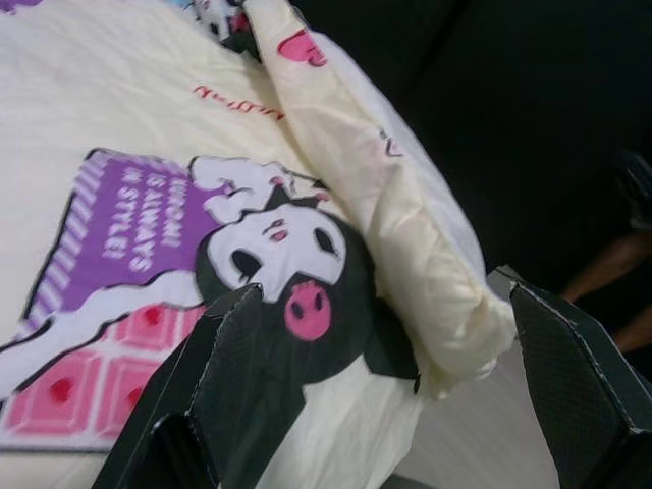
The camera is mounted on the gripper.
Which is the more faraway one, the duvet at 131,219 or the point at 2,249? Answer in JSON.
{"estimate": "duvet at 131,219"}

Work out how far the point at 79,213 is from the camera's viewpoint. I need it in centimetres. Roughly is fine. Answer in JSON.
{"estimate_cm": 22}

How far are the duvet at 131,219 and the point at 212,374 from each other in centimetres? Roughly is fine. Answer in JSON.
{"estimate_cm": 18}

How far does the point at 478,53 lie from the point of view of this shot in centimetres? Roughly is fine. Answer in JSON.
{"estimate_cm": 87}

How much is the distance from the point at 2,249 to the point at 79,213 in centimetres? Roughly is fine. Answer in JSON.
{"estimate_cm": 4}

depth from camera for the point at 164,219
I need it in centimetres. Roughly is fine. Answer in JSON.
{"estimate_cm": 24}

The point at 401,334 is how far from the point at 478,53 in centimetres? Roughly is fine. Answer in JSON.
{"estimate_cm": 76}

